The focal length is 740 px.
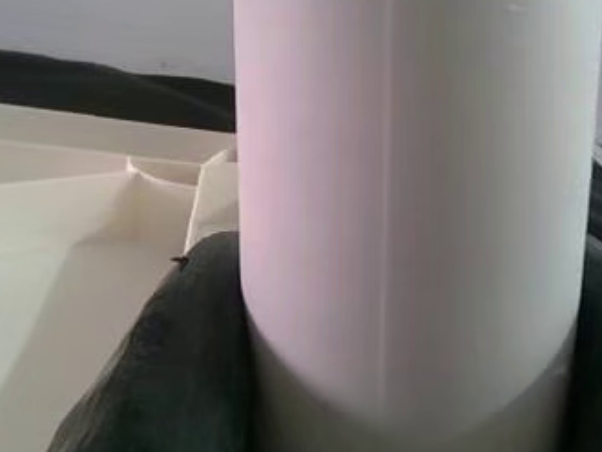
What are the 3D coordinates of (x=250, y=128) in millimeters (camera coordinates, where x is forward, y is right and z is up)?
(67, -5, 9)

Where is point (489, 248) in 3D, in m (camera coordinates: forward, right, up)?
(0.061, 0.016, -0.002)

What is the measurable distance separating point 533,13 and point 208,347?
0.04m

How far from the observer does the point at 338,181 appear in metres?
0.06

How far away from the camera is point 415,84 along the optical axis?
0.189ft

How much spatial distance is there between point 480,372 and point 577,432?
0.01m

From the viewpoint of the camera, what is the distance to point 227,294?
0.243ft

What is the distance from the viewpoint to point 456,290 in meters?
0.06

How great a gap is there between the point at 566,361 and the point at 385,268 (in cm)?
2.1

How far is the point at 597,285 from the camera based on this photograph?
0.07 metres

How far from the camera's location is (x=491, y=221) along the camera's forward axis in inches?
2.37

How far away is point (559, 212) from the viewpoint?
0.06 metres

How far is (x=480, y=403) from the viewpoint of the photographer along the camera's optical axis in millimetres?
64

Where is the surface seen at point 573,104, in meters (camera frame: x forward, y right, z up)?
(0.062, 0.023, 0.010)

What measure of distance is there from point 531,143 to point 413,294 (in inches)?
0.62

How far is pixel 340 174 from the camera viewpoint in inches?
2.40
